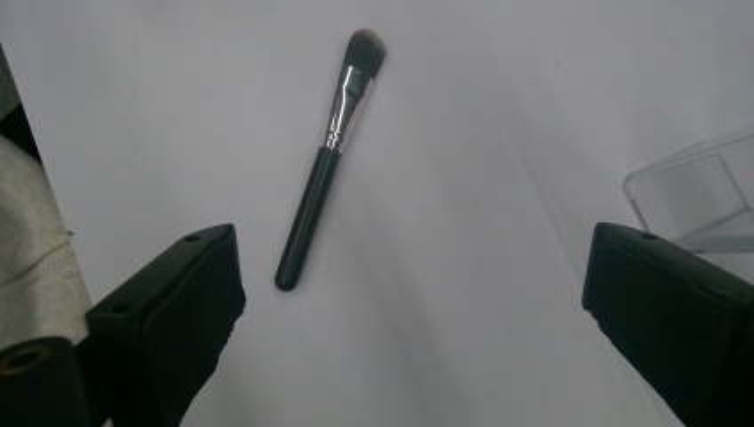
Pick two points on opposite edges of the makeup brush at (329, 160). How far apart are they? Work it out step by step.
Physical size ≈ 14.4 cm
Opposite edges: (286, 291), (372, 31)
Size in the image = √((372 - 286)² + (291 - 31)²) = 274 px
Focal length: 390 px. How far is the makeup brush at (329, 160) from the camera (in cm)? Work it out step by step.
Distance from the camera = focal length · physical size / size in the image = 390 · 14.4 / 274 = 20.5 cm
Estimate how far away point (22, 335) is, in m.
0.22
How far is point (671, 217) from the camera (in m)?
0.20
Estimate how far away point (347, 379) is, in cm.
19.5
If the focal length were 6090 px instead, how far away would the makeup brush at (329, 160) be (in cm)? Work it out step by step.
Distance from the camera = focal length · physical size / size in the image = 6090 · 14.4 / 274 = 320.1 cm
